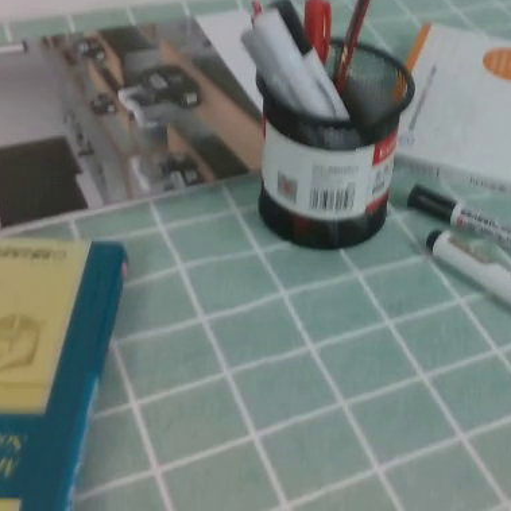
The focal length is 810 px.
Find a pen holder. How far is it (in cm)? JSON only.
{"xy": [326, 167], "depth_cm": 46.8}
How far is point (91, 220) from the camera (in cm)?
50.6
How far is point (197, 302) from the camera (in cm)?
46.5
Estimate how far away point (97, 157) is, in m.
0.553
